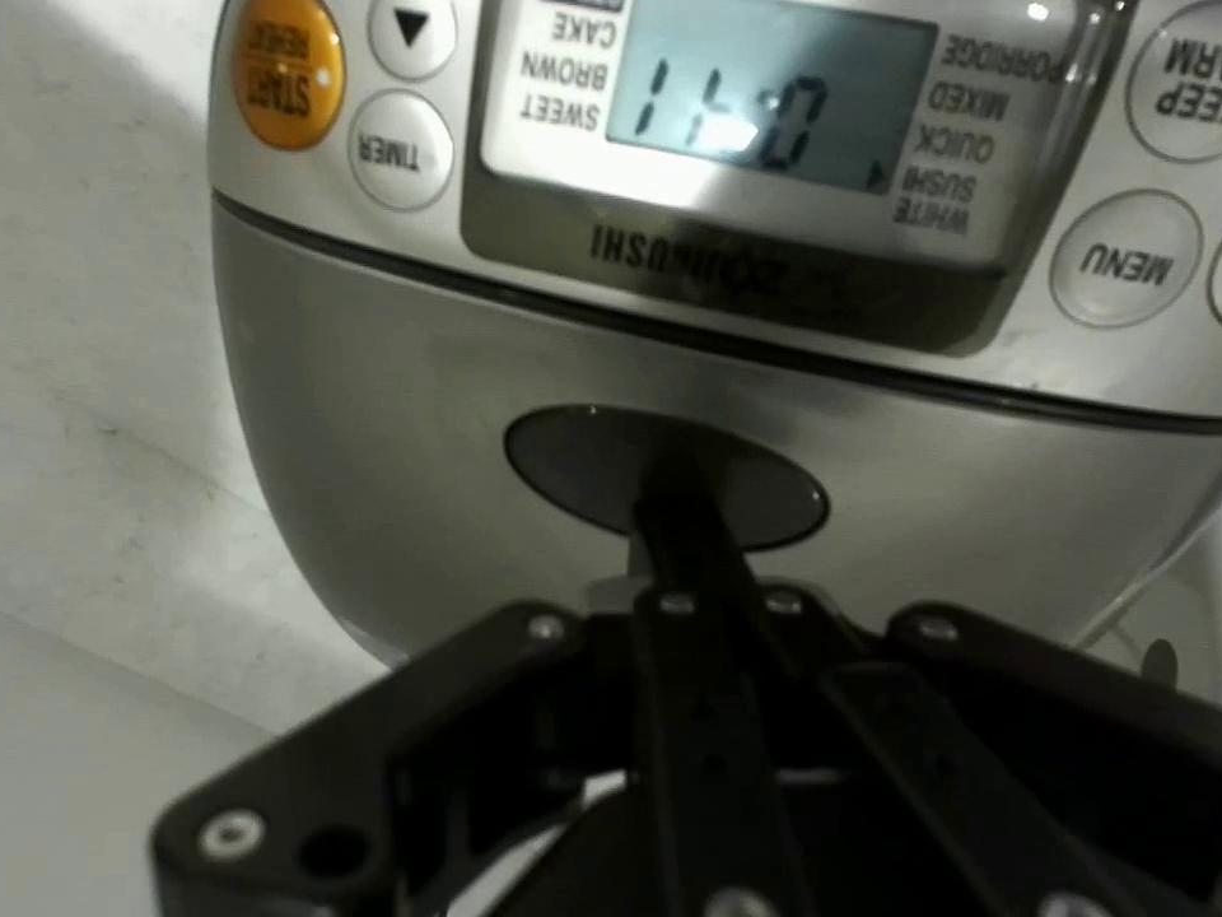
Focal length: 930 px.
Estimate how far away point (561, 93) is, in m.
0.145
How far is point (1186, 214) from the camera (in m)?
0.133
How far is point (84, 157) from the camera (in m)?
0.449
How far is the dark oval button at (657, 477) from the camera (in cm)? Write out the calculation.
True size ≈ 6.0 cm
Edge pixels: (504, 449), (829, 509)
Apparent size = √((829 - 504)² + (509 - 449)²) = 330 px
Distance = focal length · true size / apparent size = 930 · 6.0 / 330 = 16.9 cm
